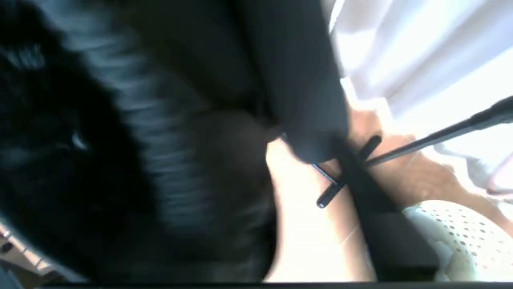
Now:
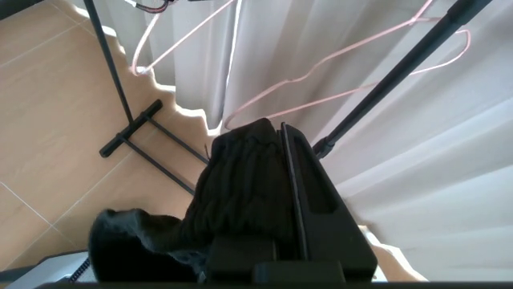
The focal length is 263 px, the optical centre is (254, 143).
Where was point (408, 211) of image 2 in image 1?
out of view
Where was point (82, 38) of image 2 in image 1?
out of view
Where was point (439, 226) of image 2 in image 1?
out of view
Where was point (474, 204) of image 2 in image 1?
out of view
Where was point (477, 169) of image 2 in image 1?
out of view
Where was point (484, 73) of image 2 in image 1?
out of view
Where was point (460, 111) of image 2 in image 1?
out of view
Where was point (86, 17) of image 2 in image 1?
out of view
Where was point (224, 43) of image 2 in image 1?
out of view
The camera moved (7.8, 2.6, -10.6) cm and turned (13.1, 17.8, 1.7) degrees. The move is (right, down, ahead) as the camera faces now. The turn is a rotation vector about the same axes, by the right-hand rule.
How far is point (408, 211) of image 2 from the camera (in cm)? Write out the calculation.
Same point in image 1: out of view, so can't triangulate
Depth ≈ 97.7 cm
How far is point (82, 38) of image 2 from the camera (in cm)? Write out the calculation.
Same point in image 1: out of view, so can't triangulate
Depth ≈ 149.0 cm
